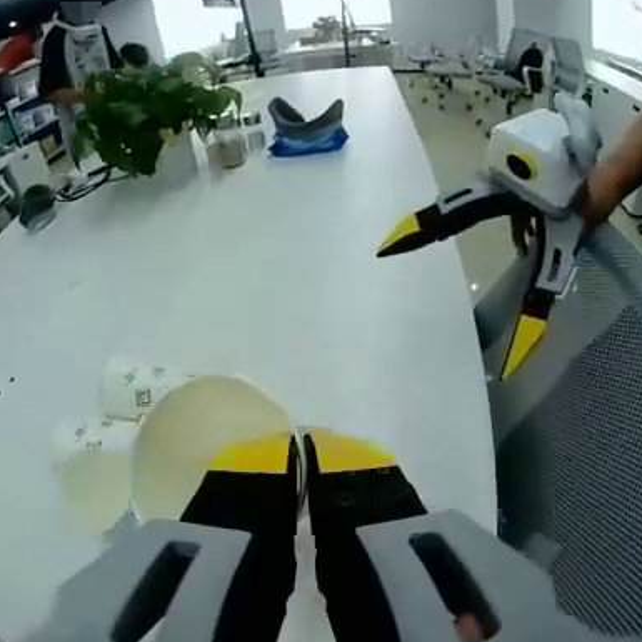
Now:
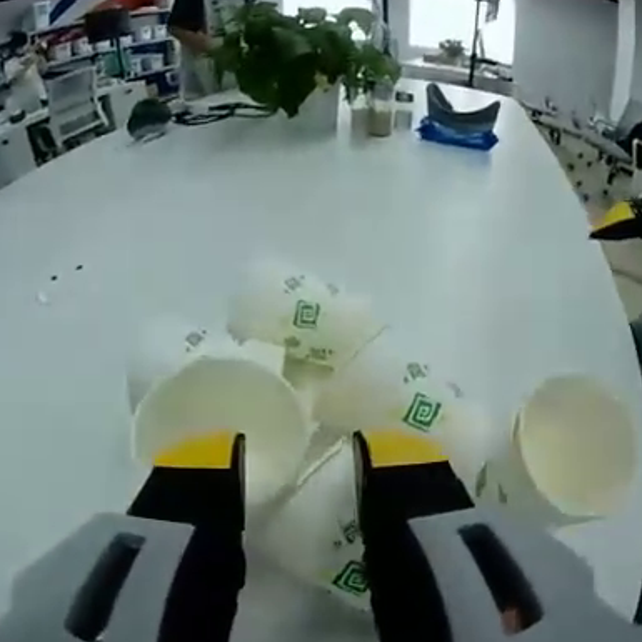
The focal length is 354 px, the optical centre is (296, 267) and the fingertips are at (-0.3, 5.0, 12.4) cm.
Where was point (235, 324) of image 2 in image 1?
[106, 412]
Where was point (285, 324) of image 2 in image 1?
[133, 407]
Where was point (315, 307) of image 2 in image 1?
[147, 391]
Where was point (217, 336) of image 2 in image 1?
[93, 426]
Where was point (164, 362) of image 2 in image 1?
[68, 452]
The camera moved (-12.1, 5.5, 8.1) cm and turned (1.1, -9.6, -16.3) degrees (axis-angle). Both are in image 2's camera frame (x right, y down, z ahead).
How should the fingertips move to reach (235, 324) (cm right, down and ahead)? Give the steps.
Match in image 1: (106, 412)
Lens distortion: too large to triangulate
Depth by eye ≈ 22.5 cm
Right of the camera = (x − centre x) × depth / focal length = (235 − 296) × 22.5 / 354 = -3.9 cm
Down from the camera = (y − centre y) × depth / focal length = (324 − 267) × 22.5 / 354 = 3.6 cm
Offset = (right, down, depth) − fingertips = (-3.9, 3.6, 22.5) − (-0.3, 5.0, 12.4) = (-3.6, -1.4, 10.1) cm
Is that point where the fingertips would close? no
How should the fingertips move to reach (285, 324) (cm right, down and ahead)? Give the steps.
Match in image 1: (133, 407)
Lens distortion: too large to triangulate
Depth by eye ≈ 21.9 cm
Right of the camera = (x − centre x) × depth / focal length = (285 − 296) × 21.9 / 354 = -0.7 cm
Down from the camera = (y − centre y) × depth / focal length = (324 − 267) × 21.9 / 354 = 3.5 cm
Offset = (right, down, depth) − fingertips = (-0.7, 3.5, 21.9) − (-0.3, 5.0, 12.4) = (-0.4, -1.5, 9.5) cm
Is that point where the fingertips would close? no
